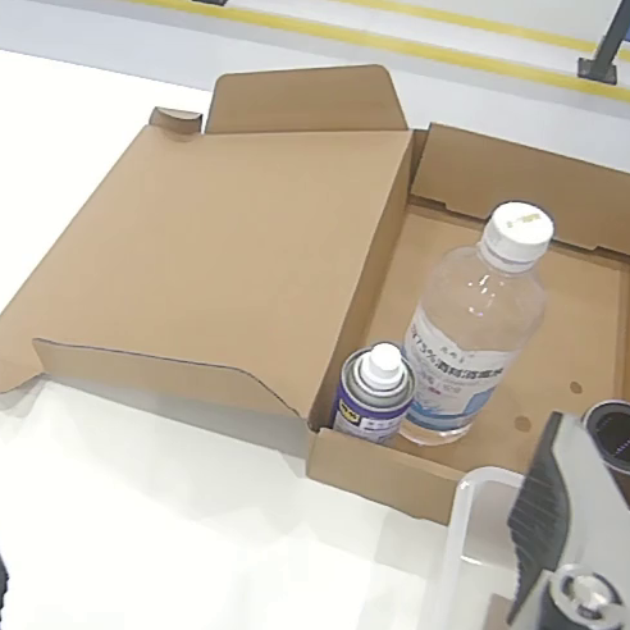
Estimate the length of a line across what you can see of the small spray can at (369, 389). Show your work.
True size ~ 4.0 cm
Edges: (340, 382), (409, 399)
Apparent size = sqrt((409 - 340)**2 + (399 - 382)**2) = 71 px
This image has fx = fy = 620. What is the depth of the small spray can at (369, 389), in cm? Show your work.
Depth = focal length * true size / apparent size = 620 * 4.0 / 71 = 34.9 cm
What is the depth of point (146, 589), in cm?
38.2
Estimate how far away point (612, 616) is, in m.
0.080
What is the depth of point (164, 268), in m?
0.484
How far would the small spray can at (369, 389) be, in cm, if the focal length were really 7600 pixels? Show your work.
Depth = focal length * true size / apparent size = 7600 * 4.0 / 71 = 428.2 cm
